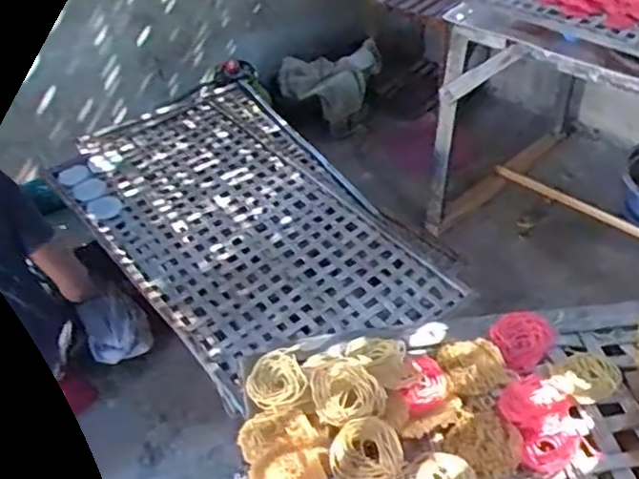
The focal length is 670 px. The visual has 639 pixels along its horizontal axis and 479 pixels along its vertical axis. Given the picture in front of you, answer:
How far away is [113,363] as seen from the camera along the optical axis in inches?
62.83

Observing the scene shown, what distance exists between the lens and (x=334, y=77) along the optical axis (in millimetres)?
2214

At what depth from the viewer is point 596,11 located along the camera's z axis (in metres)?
1.458

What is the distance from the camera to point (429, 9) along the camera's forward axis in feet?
7.308

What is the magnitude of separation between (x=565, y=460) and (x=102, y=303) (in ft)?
4.013

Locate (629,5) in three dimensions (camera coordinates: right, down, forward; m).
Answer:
(0.677, -0.511, 1.455)

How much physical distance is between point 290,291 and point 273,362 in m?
0.804

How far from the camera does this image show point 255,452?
592 mm

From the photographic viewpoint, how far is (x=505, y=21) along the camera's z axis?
5.151 ft

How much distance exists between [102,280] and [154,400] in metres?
0.305

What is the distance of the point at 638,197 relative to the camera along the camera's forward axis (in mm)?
2031

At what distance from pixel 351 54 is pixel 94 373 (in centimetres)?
137.0

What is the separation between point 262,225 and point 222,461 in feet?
1.795

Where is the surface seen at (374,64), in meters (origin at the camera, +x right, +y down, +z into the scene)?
(0.188, -0.598, 2.281)

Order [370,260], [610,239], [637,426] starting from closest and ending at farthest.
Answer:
[637,426] < [370,260] < [610,239]

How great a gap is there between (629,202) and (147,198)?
143.3 cm

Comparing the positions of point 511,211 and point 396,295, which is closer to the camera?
point 396,295

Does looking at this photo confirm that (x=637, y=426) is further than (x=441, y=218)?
No

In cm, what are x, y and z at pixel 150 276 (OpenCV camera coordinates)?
(-37.2, 8.1, 146.5)

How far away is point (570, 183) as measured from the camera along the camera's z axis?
2097 millimetres

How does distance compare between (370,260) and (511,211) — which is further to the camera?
(511,211)

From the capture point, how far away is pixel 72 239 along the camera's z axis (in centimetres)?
154.0

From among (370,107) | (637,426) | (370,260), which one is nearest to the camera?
(637,426)
